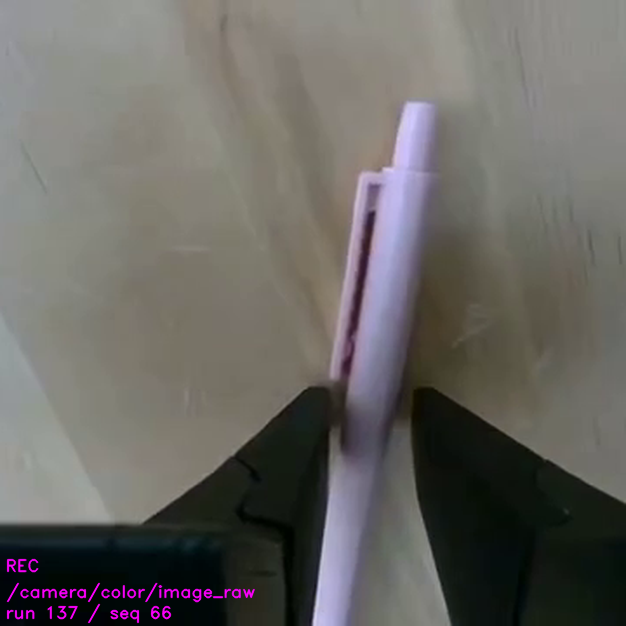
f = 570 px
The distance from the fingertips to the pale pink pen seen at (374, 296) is 3 cm.
